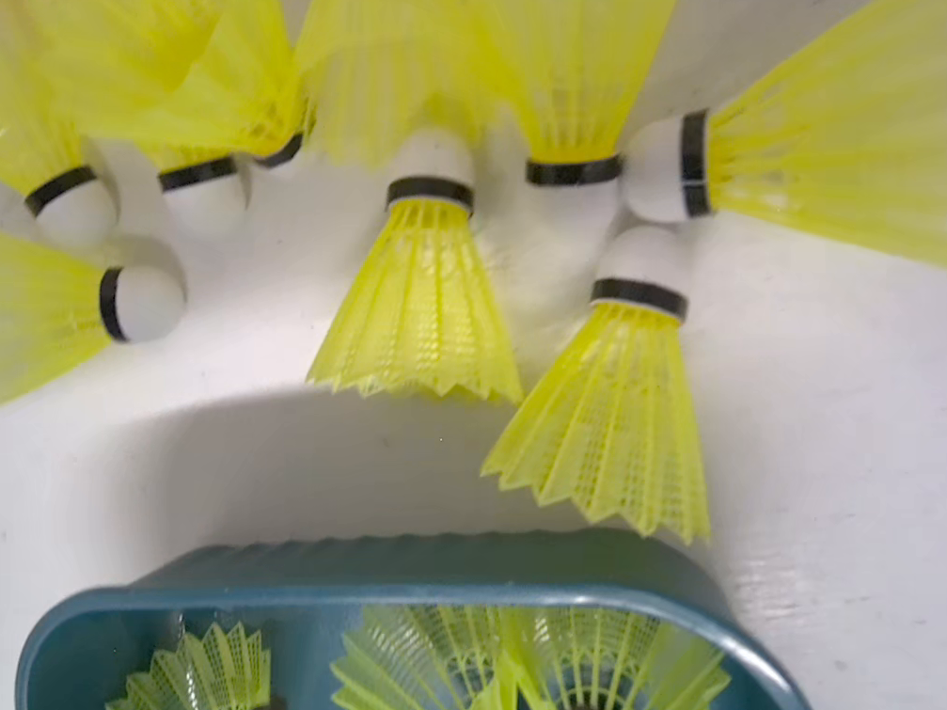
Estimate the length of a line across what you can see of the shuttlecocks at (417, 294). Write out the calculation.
Real span ≈ 7.2 cm
Edges: (414, 391), (424, 130)
Span in the image = sqrt((424 - 414)^2 + (391 - 130)^2) = 261 px
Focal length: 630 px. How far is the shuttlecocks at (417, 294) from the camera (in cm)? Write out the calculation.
Distance from the camera = focal length * real span / span in the image = 630 * 7.2 / 261 = 17.4 cm
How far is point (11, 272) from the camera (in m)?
0.220
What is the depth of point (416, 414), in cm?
22.0
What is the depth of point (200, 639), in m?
0.256
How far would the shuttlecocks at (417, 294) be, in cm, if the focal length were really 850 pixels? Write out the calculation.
Distance from the camera = focal length * real span / span in the image = 850 * 7.2 / 261 = 23.4 cm
